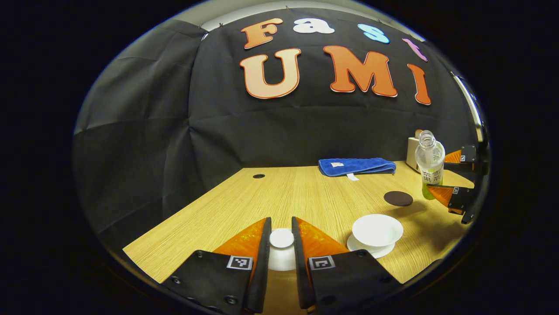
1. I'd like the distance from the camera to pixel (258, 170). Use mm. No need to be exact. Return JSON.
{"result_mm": 727}
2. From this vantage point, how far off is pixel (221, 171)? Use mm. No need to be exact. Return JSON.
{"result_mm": 748}
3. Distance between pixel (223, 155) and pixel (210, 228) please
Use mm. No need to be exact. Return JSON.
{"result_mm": 525}
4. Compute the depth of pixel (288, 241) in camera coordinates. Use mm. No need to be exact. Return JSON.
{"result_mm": 100}
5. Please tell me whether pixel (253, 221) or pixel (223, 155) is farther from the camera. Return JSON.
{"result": "pixel (223, 155)"}
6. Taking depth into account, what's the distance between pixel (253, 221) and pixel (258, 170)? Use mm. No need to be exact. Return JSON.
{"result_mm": 436}
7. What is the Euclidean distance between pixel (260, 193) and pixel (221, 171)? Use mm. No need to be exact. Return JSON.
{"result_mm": 387}
